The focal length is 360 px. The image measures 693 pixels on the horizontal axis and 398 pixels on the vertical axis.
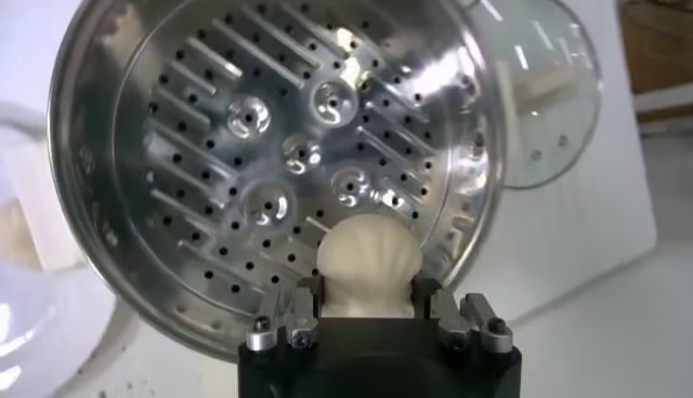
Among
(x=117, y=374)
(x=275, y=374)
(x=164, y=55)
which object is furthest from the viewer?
(x=117, y=374)

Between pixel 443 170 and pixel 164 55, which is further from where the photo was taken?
pixel 443 170

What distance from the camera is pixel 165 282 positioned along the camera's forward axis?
0.260m

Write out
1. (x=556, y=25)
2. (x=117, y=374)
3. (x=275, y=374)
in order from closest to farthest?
(x=275, y=374) < (x=117, y=374) < (x=556, y=25)

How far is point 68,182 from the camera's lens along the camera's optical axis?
0.198 m

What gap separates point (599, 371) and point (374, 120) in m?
0.401

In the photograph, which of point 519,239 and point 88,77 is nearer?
point 88,77

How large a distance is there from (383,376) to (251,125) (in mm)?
222

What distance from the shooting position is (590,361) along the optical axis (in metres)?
0.434

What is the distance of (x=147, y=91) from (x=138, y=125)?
0.089 feet

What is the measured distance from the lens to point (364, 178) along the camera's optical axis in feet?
1.024

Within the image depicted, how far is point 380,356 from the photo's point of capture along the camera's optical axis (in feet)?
0.438

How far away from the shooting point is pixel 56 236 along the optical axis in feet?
0.715

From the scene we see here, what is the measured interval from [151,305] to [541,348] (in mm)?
486

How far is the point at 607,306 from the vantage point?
52.2cm

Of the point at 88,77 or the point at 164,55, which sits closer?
the point at 88,77

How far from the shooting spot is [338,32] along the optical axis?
30.0cm

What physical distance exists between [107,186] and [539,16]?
1.917ft

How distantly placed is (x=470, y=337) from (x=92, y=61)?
0.256m

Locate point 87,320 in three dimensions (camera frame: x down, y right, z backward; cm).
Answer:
(13.0, -28.5, -38.0)

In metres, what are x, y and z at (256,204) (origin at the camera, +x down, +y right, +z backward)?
(0.004, -0.078, -0.293)

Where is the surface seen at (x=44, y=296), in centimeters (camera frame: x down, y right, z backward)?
(10.4, -32.9, -37.9)

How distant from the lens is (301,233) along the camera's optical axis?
0.991ft
